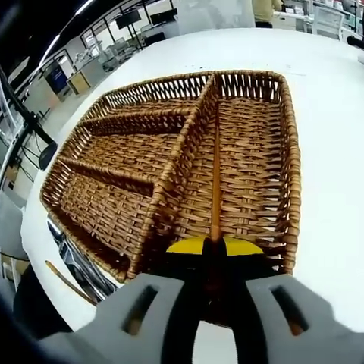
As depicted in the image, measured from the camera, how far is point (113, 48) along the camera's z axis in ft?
11.061

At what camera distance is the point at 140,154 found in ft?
0.702

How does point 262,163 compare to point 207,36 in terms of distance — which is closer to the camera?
point 262,163

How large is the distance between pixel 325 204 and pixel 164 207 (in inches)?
6.03

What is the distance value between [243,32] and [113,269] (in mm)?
842

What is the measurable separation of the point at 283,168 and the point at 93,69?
5467 millimetres

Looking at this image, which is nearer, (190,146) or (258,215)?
(258,215)

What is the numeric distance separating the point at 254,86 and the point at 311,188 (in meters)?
0.155

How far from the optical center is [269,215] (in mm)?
123

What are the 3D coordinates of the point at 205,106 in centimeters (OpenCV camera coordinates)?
(2.6, -8.9, 17.4)

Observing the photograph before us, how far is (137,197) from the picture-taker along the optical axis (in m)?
0.181

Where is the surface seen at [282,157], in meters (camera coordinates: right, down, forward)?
(0.096, -0.023, 0.132)

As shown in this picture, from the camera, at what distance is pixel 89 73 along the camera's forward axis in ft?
10.936

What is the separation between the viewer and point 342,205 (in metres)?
0.099

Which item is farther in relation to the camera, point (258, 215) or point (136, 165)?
point (136, 165)

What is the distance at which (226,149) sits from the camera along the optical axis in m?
0.169

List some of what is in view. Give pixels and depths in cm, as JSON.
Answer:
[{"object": "thin brown wooden stick", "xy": [216, 179], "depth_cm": 15.2}]

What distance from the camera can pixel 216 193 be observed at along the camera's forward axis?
0.145 metres
